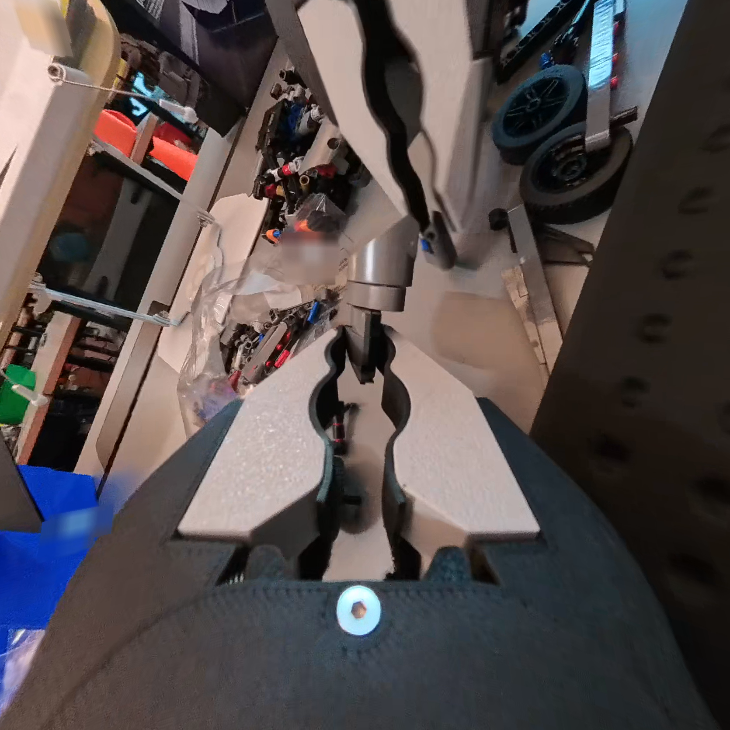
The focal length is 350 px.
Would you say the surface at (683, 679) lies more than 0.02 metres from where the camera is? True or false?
True.
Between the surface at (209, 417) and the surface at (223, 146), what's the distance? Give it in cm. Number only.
44.9
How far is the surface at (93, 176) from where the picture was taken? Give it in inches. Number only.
42.7
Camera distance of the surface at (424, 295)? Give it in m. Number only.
0.206
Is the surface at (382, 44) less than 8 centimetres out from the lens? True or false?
False.
